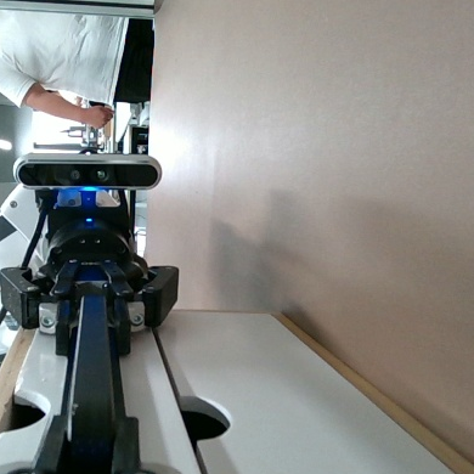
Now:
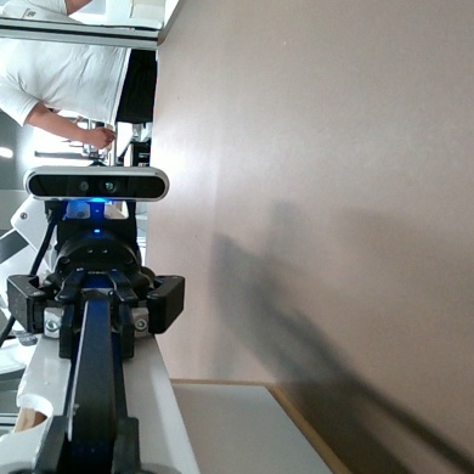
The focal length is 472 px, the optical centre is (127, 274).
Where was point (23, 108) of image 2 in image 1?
[20, 89]
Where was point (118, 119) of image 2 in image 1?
[116, 99]
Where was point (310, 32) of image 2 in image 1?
out of view
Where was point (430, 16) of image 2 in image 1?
out of view
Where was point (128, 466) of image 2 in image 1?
on the gripper
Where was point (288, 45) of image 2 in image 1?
out of view
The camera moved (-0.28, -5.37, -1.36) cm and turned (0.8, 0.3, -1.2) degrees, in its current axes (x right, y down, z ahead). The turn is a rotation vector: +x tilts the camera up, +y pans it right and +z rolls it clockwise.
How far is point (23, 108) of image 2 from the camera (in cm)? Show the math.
Same point in image 1: (20, 89)
Lens distortion: small
Corrected for the turn = (20, 89) rotated by (-0.8, -0.3, 1.2) degrees = (22, 94)
Shift in y = 94 - 108 = -14 px
Pixels from centre = 94 - 274 = -180 px
Depth = (focal length × move down - pixels from centre × move ahead) / shift = (472 × (-5.37) - (-180) × (-1.36)) / (-14) = (-2534.64 - 244.8) / (-14) = -2779.44 / (-14) = 198.5 cm
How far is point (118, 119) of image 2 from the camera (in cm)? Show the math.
Same point in image 1: (116, 99)
Lens distortion: small
Corrected for the turn = (116, 99) rotated by (-0.8, -0.3, 1.2) degrees = (117, 106)
Shift in y = 106 - 119 = -13 px
Pixels from centre = 106 - 274 = -168 px
Depth = (focal length × move down - pixels from centre × move ahead) / shift = (472 × (-5.37) - (-168) × (-1.36)) / (-13) = (-2534.64 - 228.48) / (-13) = -2763.12 / (-13) = 212.5 cm
